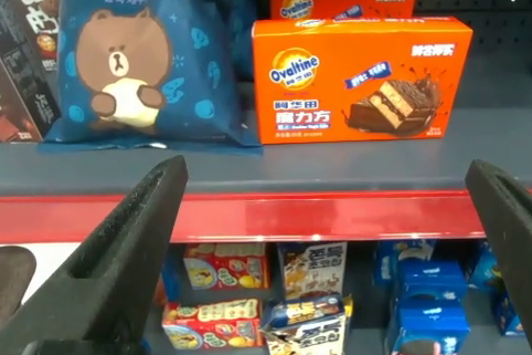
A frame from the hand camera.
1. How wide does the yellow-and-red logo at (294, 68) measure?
35 mm.
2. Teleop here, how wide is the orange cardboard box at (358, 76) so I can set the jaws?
102 mm.
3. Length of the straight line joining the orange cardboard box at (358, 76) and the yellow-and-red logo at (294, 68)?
54 mm.
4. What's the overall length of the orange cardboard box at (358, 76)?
172 mm.
